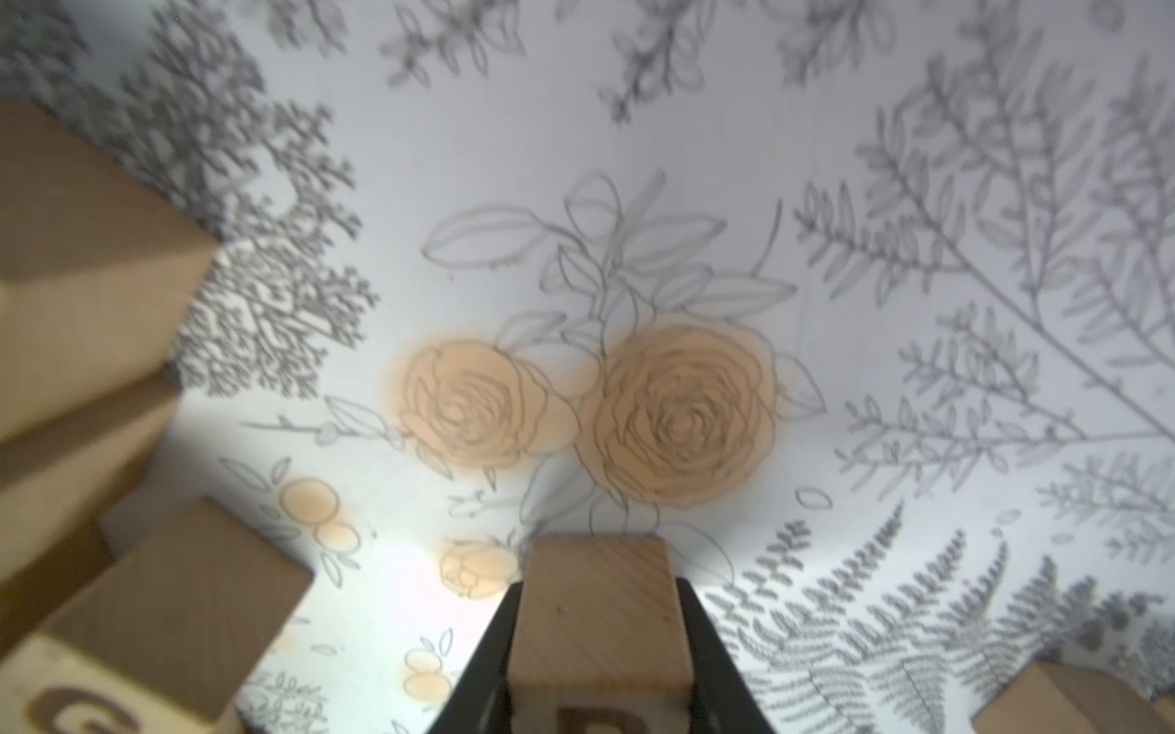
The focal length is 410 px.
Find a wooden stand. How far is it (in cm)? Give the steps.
Location: (601, 666)
Edge pixels: (514, 635), (685, 635)
Size in the image = 685 - 514 = 171 px
True size ≈ 3.1 cm
Distance from the camera = focal length * true size / size in the image = 410 * 3.1 / 171 = 7.4 cm
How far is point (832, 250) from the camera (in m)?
0.070
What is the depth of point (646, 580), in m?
0.085
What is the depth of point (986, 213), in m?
0.068
